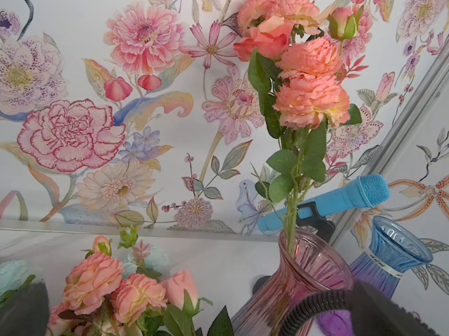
**Between the claim that the vase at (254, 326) is further left than the coral rose at (94, 278) and the claim that the coral rose at (94, 278) is further left than the vase, which is correct, the first claim or the second claim?**
the second claim

**To check whether a tray fits between them, you run a ruler from the coral rose at (94, 278) toward the vase. Which way in the picture does it point, right or left?**
right

